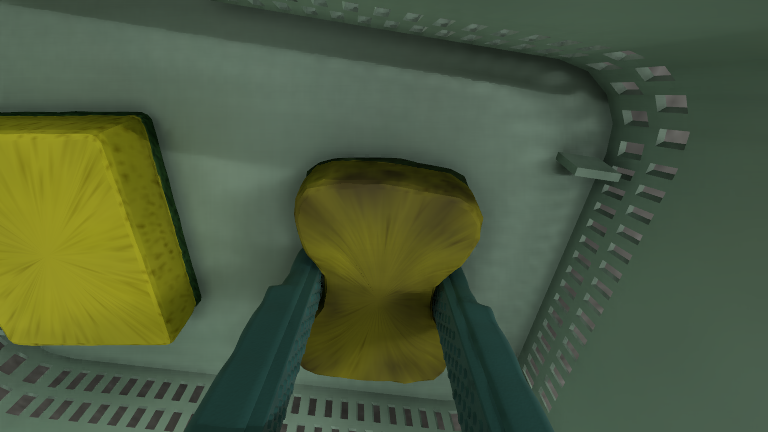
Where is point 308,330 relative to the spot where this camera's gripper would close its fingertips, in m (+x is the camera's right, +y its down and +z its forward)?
(-0.022, 0.014, -0.041)

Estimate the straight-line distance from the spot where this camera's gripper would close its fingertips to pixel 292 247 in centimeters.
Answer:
4.0

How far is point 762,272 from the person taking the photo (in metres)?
0.10

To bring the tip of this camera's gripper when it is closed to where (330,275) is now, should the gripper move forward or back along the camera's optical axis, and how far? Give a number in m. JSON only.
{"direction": "back", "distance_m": 0.025}

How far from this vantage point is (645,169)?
13.3 cm

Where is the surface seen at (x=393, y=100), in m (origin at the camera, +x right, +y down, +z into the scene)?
(0.003, -0.042, 0.142)

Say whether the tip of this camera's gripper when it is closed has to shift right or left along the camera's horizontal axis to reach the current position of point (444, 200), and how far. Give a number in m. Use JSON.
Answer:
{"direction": "right", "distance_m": 0.022}

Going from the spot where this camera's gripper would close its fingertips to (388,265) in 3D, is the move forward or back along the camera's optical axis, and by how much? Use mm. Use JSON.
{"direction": "back", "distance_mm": 28}

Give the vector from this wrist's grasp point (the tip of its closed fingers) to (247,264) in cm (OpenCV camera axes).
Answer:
(-6.0, -0.1, 0.9)

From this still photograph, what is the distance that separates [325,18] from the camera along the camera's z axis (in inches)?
5.04

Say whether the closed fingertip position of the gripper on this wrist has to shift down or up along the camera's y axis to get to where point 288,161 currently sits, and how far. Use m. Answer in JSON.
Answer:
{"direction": "up", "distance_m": 0.045}

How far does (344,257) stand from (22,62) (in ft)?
0.44

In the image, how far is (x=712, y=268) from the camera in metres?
0.11

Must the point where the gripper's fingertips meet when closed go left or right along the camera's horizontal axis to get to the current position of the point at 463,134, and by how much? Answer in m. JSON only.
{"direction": "right", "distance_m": 0.032}

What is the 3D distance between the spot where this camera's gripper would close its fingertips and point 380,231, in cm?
3.8

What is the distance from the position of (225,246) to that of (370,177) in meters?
0.08

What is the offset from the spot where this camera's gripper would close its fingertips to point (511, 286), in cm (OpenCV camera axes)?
(6.1, 0.9, 1.3)

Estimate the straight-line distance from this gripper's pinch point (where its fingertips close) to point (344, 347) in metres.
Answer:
0.03

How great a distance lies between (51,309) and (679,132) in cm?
25.1

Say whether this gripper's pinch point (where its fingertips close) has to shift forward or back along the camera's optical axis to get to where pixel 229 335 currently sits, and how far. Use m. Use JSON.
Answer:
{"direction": "forward", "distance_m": 0.029}
